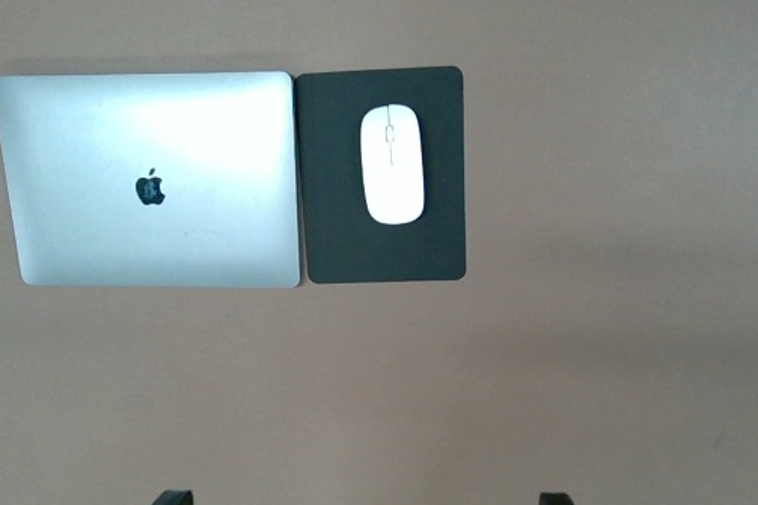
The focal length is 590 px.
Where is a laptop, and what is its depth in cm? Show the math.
Position in the image: (148, 178)
Edges: (8, 183), (295, 179)
Span in the image = √((295 − 8)² + (183 − 179)²) = 287 px
Physical span ≈ 30.4 cm
Distance = focal length × physical span ÷ span in the image = 590 × 30.4 ÷ 287 = 62.5 cm
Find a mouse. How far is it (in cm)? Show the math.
Position in the image: (392, 171)
Edges: (388, 104), (395, 223)
Span in the image = √((395 − 388)² + (223 − 104)²) = 119 px
Physical span ≈ 11.4 cm
Distance = focal length × physical span ÷ span in the image = 590 × 11.4 ÷ 119 = 56.5 cm
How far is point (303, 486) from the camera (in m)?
0.667
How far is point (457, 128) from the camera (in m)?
0.570
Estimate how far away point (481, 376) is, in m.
0.627
